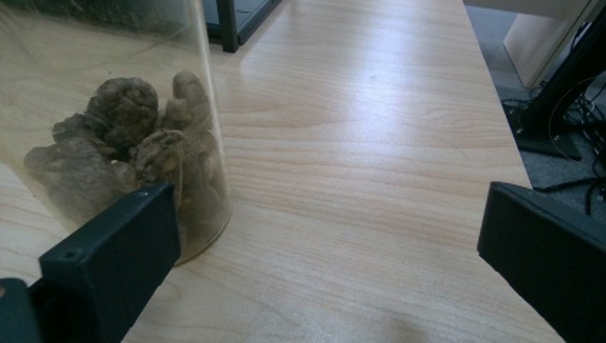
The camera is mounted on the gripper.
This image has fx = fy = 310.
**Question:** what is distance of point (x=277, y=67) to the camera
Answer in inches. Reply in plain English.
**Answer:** Approximately 9.4 in.

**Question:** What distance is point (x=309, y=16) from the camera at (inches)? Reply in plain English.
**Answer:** 12.2 in, roughly.

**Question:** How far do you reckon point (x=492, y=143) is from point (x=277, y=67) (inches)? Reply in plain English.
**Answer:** Looks like 6.2 in.

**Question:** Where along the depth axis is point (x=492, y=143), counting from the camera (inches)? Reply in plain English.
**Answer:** 7.4 in or so.

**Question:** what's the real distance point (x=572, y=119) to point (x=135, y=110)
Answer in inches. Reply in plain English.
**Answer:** Straight line: 69.7 in.

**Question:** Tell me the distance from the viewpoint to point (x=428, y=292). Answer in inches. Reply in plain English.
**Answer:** It's about 4.8 in away.

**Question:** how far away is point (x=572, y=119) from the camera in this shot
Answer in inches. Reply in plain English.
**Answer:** Roughly 53.0 in.

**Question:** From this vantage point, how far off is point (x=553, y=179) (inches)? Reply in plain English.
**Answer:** Around 44.8 in.

